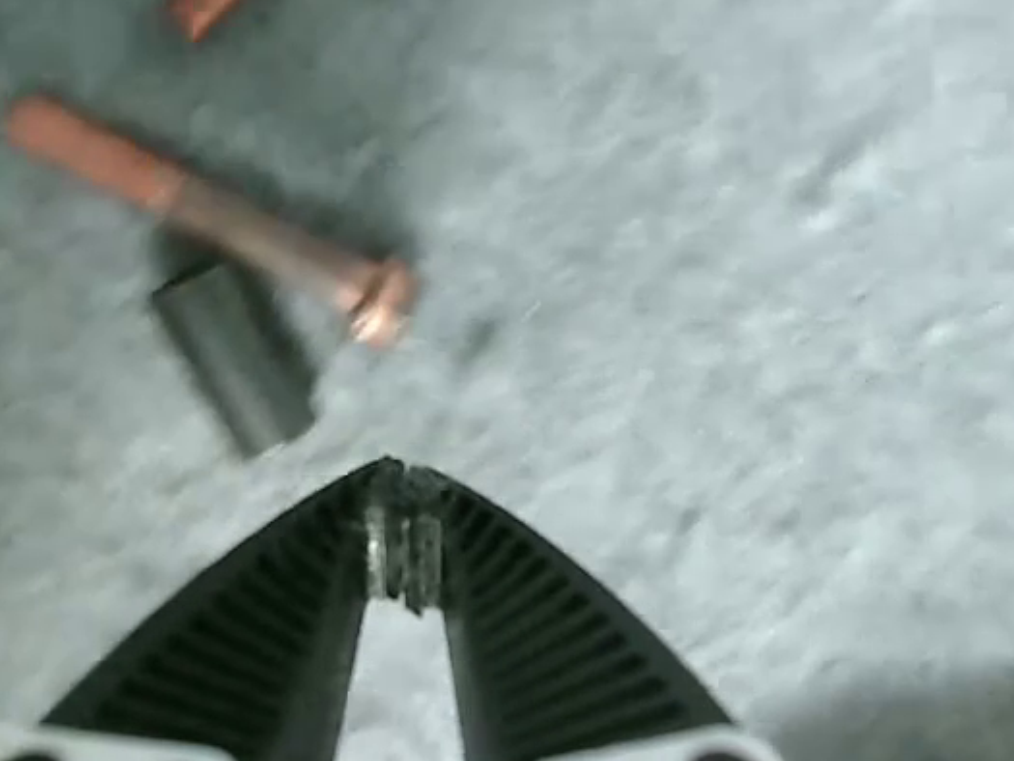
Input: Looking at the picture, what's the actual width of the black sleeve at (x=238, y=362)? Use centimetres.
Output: 2cm
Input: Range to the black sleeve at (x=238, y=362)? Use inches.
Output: 6in
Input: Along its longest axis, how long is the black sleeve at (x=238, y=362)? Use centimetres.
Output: 4cm
